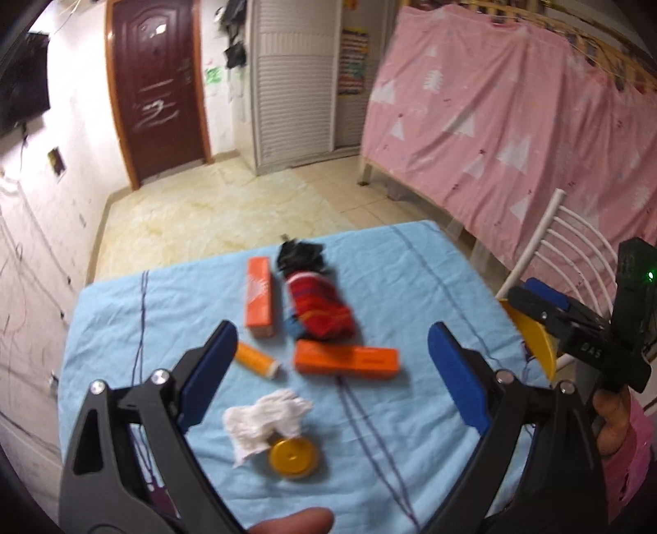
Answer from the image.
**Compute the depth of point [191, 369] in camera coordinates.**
Close to 7 centimeters.

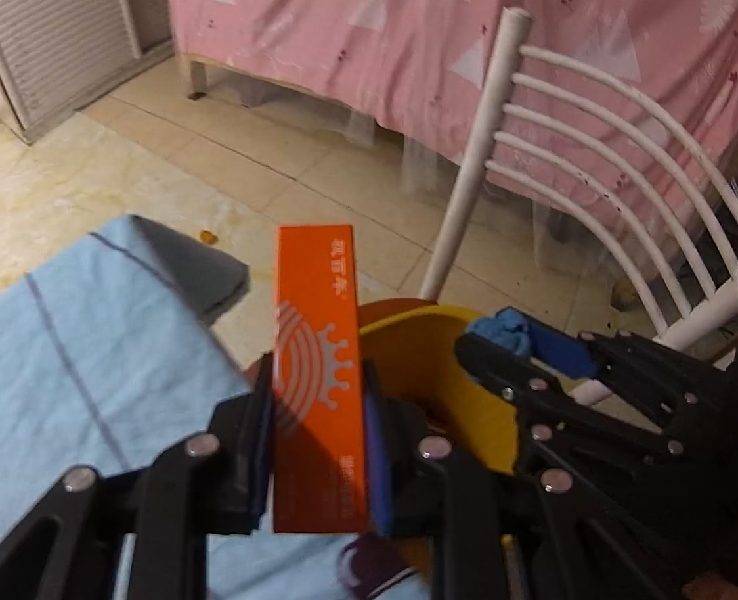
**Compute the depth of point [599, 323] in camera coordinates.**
Close to 117 centimeters.

